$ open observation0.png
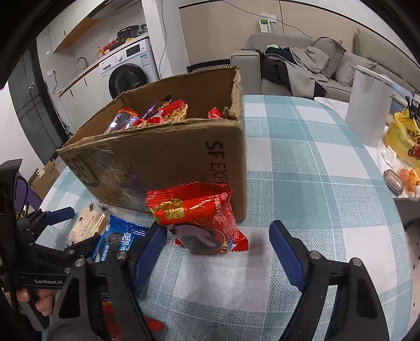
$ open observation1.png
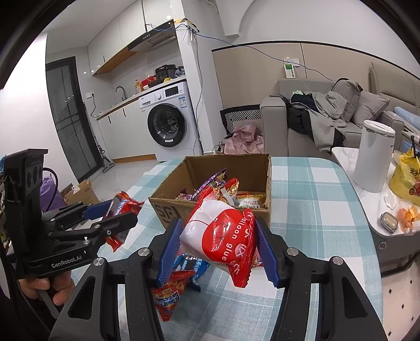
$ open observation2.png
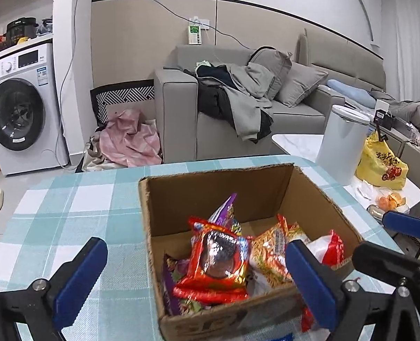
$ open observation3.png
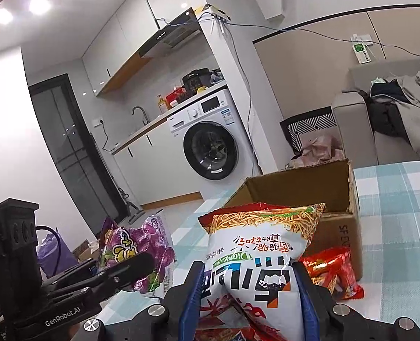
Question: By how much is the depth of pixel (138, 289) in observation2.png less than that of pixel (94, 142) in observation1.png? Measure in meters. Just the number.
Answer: 1.930

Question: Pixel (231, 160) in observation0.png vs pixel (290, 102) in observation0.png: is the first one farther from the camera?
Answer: no

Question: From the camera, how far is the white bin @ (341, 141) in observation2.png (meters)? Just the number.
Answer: 0.686

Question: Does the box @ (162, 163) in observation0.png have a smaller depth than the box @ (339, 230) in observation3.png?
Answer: yes

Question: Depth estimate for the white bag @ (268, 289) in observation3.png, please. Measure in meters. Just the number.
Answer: 0.086

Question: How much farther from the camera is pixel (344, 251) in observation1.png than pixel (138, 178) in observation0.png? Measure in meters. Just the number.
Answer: 0.085

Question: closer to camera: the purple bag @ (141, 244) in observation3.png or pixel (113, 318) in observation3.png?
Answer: purple bag @ (141, 244) in observation3.png

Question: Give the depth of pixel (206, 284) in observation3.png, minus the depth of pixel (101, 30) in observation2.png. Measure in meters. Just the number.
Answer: -1.393

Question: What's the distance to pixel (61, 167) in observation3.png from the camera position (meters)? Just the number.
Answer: 2.425

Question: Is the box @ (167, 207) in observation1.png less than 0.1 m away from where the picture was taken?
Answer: no

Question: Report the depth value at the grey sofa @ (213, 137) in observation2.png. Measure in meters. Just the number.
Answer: 1.583

